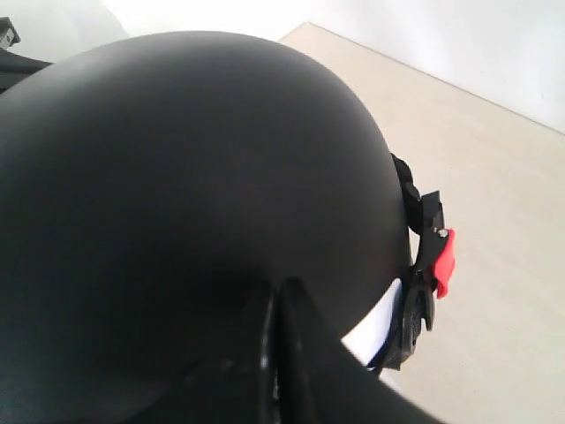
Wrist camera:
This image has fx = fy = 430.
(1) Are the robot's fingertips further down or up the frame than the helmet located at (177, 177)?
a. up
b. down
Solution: b.
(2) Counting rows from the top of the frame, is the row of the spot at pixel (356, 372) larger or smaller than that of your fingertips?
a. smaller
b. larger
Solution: b.
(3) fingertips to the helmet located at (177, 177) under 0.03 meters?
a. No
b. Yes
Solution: a.
